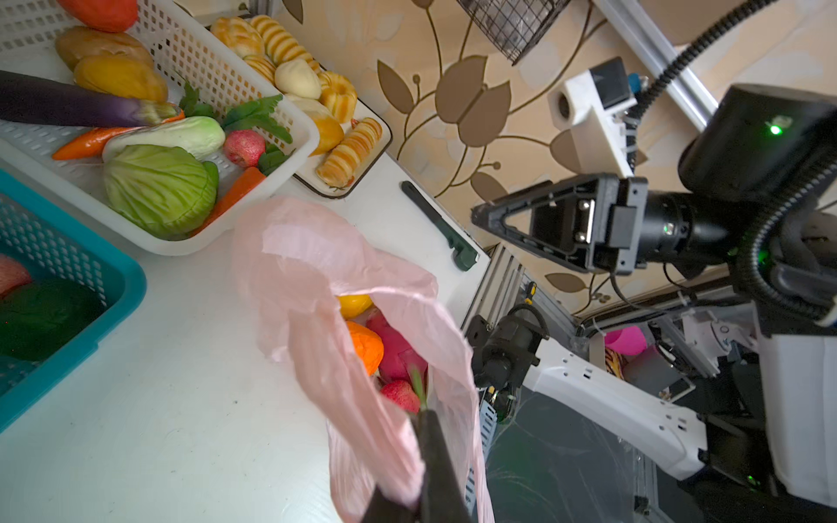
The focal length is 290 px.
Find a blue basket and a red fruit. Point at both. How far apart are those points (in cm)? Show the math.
Blue basket: pixel (85, 264), depth ≈ 26.3 cm
Red fruit: pixel (245, 142), depth ≈ 41.0 cm
Gap across the image ≈ 16.9 cm
Depth gap = 41.0 - 26.3 = 14.7 cm
Straight-line distance = √(gap across the image² + depth gap²) = √(16.9² + 14.7²) = 22.4 cm
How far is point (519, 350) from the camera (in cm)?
40.1
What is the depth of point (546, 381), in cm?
38.1
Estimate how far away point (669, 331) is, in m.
0.992
